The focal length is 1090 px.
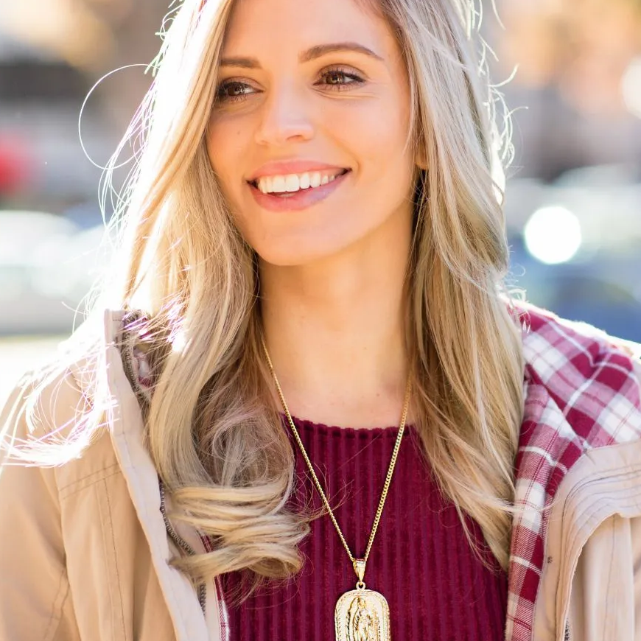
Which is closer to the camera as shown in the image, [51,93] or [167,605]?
[167,605]

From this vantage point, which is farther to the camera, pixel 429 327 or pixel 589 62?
pixel 589 62

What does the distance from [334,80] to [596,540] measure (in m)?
1.18

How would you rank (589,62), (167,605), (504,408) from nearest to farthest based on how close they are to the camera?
(167,605)
(504,408)
(589,62)

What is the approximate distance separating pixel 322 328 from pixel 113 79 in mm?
11370

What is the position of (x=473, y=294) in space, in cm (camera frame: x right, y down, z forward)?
(39, -7, 277)

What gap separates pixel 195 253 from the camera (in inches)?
105

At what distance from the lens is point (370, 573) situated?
2.44m

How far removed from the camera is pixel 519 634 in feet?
7.74

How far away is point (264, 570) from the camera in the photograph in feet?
7.71

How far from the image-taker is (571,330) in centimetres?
288

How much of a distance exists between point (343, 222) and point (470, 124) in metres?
0.46

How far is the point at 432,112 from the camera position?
101 inches

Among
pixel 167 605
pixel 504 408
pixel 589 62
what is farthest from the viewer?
pixel 589 62

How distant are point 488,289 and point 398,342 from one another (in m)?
0.27

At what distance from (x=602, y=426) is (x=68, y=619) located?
4.18 feet

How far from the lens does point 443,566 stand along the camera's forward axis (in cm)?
246

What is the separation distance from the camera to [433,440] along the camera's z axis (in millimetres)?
2623

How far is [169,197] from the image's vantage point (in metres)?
2.63

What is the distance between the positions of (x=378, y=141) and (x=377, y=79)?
0.48ft

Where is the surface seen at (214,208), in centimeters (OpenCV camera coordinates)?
(-26, -27, 265)

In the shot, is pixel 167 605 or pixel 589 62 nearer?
pixel 167 605

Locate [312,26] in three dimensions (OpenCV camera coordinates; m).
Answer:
(-0.02, -0.66, 2.46)
